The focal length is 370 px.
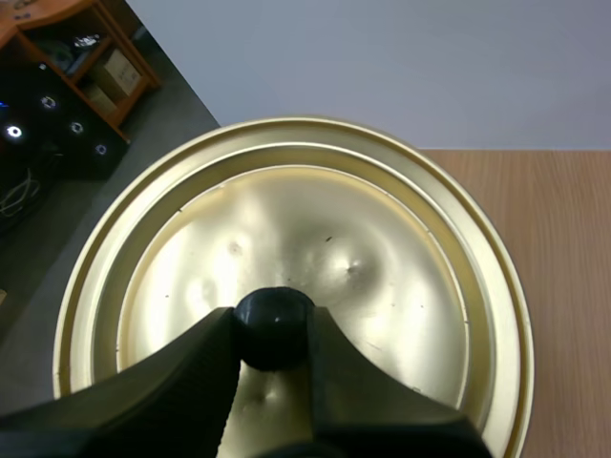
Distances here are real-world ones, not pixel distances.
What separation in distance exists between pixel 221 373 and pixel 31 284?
207.5 centimetres

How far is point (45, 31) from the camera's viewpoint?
5.581ft

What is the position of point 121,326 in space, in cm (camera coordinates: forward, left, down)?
(14.8, 7.6, 4.0)

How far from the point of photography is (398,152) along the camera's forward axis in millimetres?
151

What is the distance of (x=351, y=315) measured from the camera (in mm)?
143

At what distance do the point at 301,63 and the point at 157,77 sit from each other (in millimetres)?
2154

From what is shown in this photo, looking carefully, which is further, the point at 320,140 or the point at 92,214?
the point at 92,214

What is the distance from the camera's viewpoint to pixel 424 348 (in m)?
0.135

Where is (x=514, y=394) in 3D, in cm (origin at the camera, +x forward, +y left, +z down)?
(11.9, -6.5, 5.4)

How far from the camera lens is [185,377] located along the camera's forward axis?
0.081 meters

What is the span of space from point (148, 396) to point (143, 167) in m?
2.075

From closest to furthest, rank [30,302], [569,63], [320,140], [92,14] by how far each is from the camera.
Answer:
[320,140] < [569,63] < [30,302] < [92,14]

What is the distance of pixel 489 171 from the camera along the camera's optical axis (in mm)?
455

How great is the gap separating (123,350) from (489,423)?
0.442 feet

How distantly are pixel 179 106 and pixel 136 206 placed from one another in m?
2.207

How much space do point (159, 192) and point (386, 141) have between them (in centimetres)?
9.5

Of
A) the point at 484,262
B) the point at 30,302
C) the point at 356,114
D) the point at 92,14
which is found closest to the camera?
the point at 484,262

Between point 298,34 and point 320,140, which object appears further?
point 298,34

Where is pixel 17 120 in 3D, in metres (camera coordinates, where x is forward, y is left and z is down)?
(1.797, 1.441, -0.527)

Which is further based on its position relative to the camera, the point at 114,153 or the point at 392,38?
the point at 114,153

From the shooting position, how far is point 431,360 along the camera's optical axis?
0.133m

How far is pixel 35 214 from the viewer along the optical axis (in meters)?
2.027

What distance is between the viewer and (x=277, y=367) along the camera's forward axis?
121mm
